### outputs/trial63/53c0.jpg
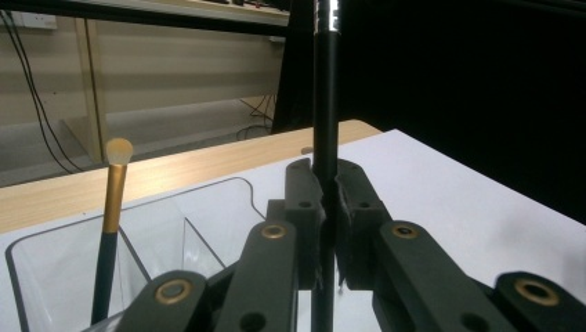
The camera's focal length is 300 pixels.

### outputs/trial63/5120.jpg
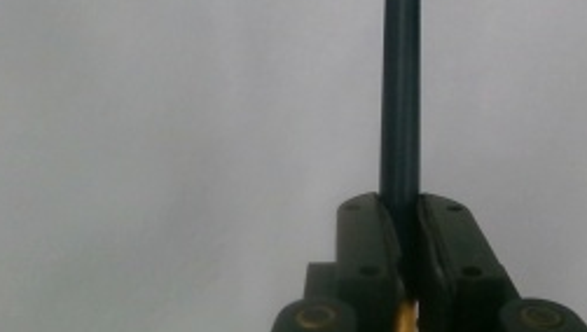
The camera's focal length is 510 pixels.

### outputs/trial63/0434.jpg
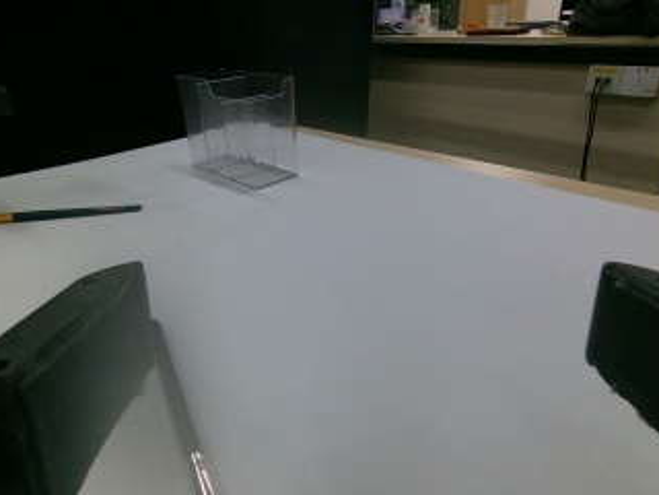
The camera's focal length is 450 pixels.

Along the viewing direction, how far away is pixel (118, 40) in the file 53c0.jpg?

The range from the camera to pixel (118, 40) in the file 53c0.jpg is 47.5 inches.

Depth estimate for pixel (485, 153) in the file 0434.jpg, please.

The camera is separated from pixel (485, 153) in the file 0434.jpg by 62.3 inches.

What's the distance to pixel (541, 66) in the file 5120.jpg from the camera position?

The distance between the lens and pixel (541, 66) in the file 5120.jpg is 7.0 inches.

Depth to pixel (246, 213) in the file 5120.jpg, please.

Pixel (246, 213) in the file 5120.jpg sits 6.5 inches from the camera.

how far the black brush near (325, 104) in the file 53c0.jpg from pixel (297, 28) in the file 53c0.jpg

The black brush near (325, 104) in the file 53c0.jpg and pixel (297, 28) in the file 53c0.jpg are 53.5 inches apart.

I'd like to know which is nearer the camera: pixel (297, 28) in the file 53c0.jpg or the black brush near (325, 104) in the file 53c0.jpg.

Of pixel (297, 28) in the file 53c0.jpg and the black brush near (325, 104) in the file 53c0.jpg, the camera is closer to the black brush near (325, 104) in the file 53c0.jpg.

